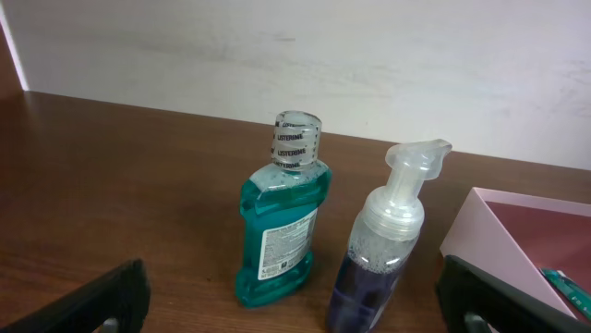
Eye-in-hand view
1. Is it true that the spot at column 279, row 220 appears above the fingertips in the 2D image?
Yes.
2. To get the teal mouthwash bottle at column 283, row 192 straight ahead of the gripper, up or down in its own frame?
Down.
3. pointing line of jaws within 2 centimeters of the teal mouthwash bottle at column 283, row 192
No.
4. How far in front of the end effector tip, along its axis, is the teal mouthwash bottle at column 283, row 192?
10.5 centimeters.
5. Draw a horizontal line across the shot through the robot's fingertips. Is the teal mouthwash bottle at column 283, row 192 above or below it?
Above.
